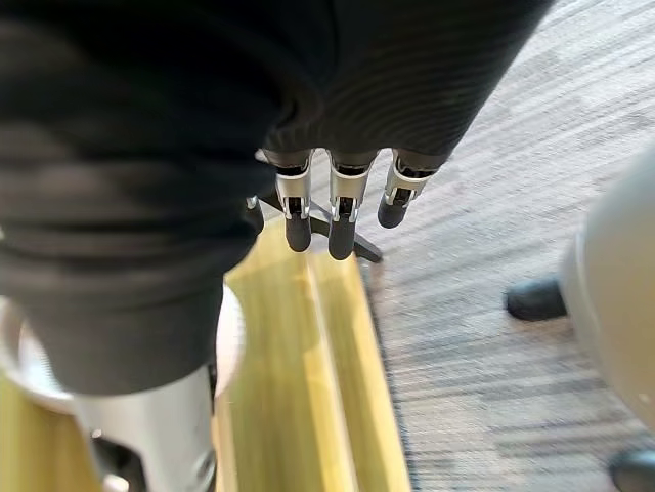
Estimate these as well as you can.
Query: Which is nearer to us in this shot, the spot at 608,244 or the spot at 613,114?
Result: I'd say the spot at 608,244.
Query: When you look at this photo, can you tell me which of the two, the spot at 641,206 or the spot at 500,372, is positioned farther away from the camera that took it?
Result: The spot at 500,372 is deeper.
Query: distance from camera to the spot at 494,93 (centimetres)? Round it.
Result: The camera is 57cm from the spot at 494,93.
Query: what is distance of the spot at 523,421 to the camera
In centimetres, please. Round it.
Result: Approximately 47cm.
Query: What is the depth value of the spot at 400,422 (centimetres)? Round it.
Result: Estimated at 56cm.
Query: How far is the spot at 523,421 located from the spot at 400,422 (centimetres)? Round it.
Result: Roughly 19cm.
